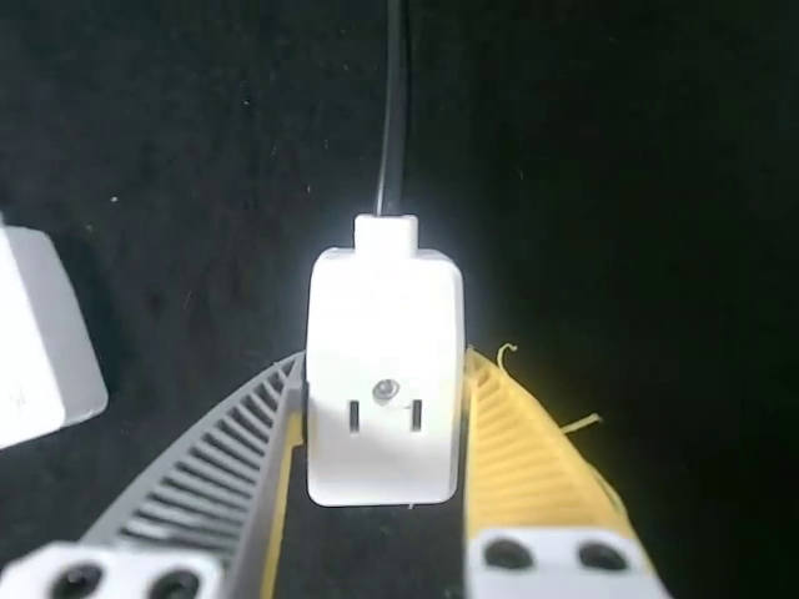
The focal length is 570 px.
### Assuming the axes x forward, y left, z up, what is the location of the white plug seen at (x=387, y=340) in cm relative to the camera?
(11.3, 0.0, -1.0)

